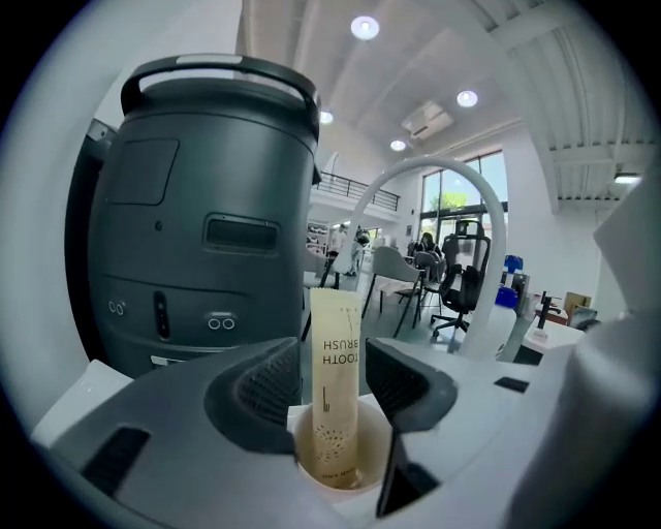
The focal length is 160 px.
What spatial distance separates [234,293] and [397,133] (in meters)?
6.831

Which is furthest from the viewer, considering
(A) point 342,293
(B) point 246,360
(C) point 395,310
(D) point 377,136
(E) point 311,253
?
(D) point 377,136

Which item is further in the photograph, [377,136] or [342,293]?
[377,136]

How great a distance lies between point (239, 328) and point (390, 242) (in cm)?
671.9

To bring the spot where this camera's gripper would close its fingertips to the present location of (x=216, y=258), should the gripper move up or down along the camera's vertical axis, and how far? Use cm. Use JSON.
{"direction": "up", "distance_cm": 5.9}

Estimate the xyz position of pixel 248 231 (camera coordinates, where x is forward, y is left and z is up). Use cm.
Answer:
(24.1, 14.3, 5.1)

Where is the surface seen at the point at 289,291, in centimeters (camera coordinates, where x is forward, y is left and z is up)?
(31.8, 9.2, -6.2)

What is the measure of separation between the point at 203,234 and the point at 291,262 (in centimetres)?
16.7

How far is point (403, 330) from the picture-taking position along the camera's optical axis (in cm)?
143.2

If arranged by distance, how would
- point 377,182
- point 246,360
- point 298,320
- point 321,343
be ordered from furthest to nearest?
1. point 298,320
2. point 377,182
3. point 321,343
4. point 246,360

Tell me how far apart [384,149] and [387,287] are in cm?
641.9

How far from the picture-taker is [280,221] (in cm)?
27.3

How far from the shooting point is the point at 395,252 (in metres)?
1.250

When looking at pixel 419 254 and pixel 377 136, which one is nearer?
pixel 419 254

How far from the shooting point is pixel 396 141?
4.625 metres

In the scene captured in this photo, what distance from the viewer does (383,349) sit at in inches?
2.96

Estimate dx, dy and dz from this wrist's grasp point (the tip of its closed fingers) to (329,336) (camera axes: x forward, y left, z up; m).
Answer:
(0.004, 0.011, -0.004)

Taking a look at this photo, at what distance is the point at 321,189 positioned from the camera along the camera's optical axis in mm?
5316

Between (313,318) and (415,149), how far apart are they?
7.382 meters

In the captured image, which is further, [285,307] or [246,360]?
[285,307]

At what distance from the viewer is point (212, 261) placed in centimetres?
21.6

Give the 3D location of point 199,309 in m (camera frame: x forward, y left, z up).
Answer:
(0.213, 0.228, -0.081)

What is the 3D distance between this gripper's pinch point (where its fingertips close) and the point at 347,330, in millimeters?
11

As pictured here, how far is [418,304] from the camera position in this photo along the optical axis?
1.385 metres

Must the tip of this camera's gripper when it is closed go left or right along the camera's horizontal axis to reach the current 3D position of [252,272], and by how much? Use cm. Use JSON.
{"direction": "left", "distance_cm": 14.9}

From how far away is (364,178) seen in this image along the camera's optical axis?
5616 millimetres

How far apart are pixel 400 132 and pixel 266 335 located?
22.473ft
